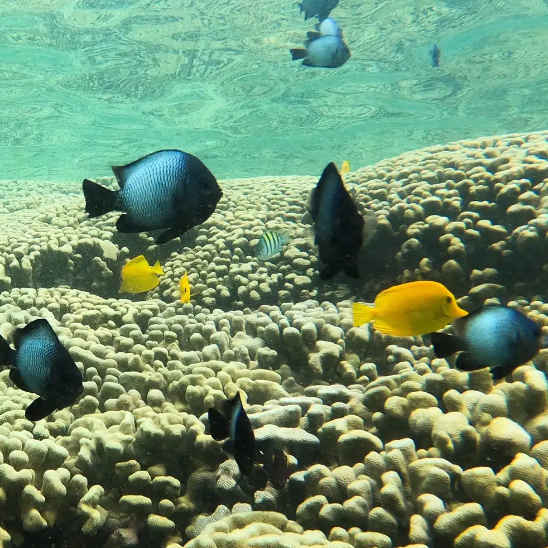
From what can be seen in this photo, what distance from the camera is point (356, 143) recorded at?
34822mm

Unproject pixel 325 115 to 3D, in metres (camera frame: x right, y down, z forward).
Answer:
(3.45, -10.63, 29.02)

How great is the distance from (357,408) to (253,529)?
1045mm

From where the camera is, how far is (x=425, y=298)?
2.24 m

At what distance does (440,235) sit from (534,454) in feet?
9.61

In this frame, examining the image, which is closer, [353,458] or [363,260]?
[353,458]

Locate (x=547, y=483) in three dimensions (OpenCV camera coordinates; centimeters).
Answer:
(116, 89, 182)

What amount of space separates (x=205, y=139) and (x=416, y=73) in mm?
16371

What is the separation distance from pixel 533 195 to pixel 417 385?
116 inches

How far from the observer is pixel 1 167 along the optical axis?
123 feet

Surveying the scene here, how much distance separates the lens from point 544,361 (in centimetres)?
279

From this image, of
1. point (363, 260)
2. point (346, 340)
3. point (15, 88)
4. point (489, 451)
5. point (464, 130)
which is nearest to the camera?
point (489, 451)

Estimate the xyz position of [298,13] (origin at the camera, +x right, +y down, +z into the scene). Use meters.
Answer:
(0.98, -10.54, 17.56)

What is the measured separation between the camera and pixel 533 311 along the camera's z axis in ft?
11.7

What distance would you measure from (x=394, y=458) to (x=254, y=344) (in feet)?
5.68

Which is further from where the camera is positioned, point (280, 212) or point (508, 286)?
point (280, 212)

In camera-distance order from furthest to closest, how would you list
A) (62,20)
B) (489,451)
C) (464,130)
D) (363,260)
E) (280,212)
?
(464,130), (62,20), (280,212), (363,260), (489,451)

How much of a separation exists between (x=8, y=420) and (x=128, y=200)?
65.4 inches

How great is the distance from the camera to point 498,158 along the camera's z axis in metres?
5.22

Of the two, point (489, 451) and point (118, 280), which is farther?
point (118, 280)

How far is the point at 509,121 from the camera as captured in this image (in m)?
28.9

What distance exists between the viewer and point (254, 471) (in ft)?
7.57

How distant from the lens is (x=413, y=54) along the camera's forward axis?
21579 millimetres
